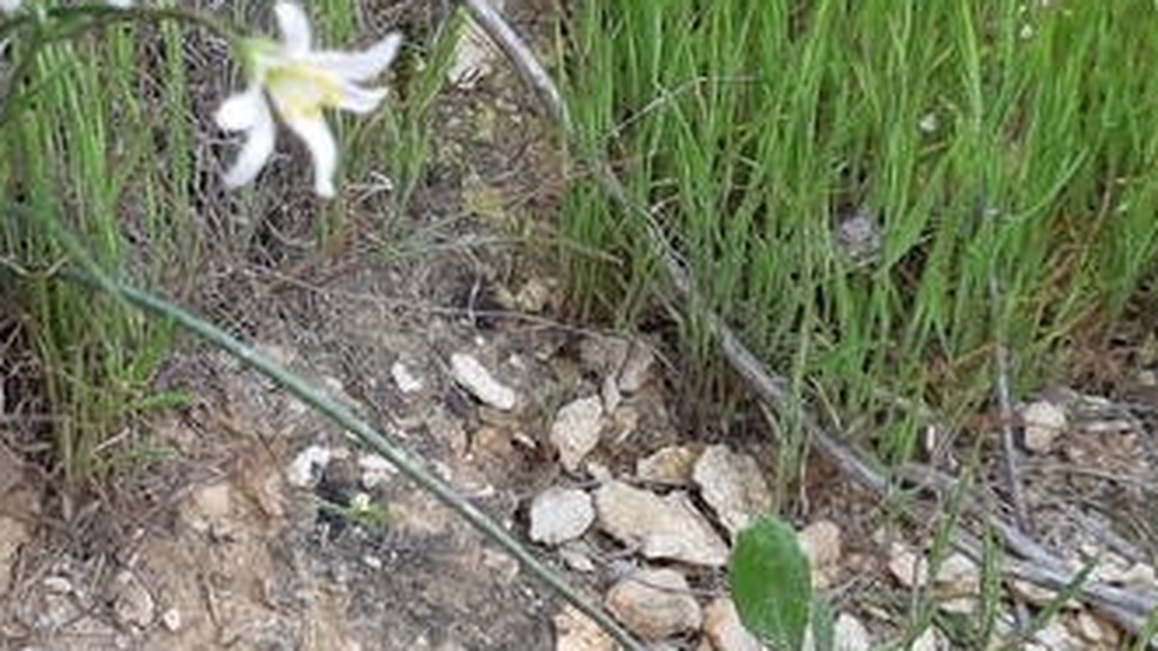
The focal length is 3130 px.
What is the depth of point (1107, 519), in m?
0.564
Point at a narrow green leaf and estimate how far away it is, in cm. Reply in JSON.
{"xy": [774, 589], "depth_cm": 50.2}
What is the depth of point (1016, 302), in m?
0.546
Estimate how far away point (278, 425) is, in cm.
53.4
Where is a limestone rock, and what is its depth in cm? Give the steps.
Pixel: (659, 526)
Edge pixels: (596, 498), (725, 558)
Size in the image = √((725 − 596)² + (558 − 498)²) = 142 px
Actual size ≈ 2.5 cm
Distance from the camera = focal length × actual size / size in the image = 3130 × 2.5 / 142 = 55.1 cm
